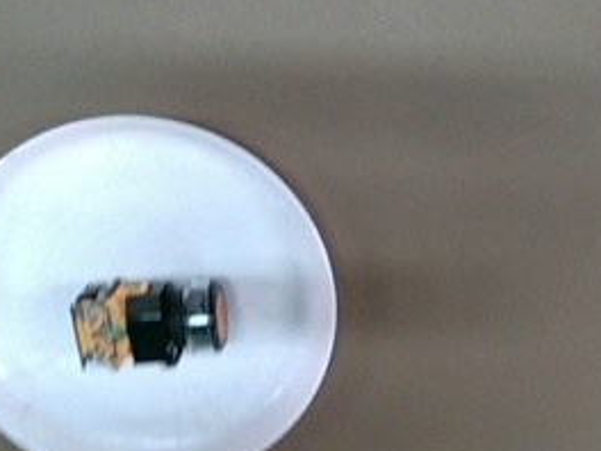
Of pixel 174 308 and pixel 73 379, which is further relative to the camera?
pixel 73 379

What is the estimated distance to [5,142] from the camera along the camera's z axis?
16.26 inches

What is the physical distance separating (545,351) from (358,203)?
122 millimetres

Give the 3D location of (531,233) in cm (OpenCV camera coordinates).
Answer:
(11.2, 0.4, 42.1)

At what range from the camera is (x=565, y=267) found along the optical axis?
425mm

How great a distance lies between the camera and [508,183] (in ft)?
1.36

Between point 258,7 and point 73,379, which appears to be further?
point 73,379

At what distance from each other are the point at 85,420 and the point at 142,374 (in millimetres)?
39

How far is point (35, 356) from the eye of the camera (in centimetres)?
43.8

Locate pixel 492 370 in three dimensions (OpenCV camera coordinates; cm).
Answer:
(9.7, 7.3, 44.0)

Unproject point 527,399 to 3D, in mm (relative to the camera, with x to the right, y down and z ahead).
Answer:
(116, 89, 443)

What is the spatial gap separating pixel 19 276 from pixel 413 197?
192 millimetres

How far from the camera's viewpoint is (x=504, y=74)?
0.40 metres

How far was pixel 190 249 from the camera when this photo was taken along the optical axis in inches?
16.70

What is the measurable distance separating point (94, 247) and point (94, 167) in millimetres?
39

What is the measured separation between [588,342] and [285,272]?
156 millimetres

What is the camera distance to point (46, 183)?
0.41m

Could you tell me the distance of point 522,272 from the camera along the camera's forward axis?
16.77 inches

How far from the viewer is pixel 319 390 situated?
0.44 metres

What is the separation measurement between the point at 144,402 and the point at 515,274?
7.70 inches

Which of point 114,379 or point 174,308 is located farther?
point 114,379
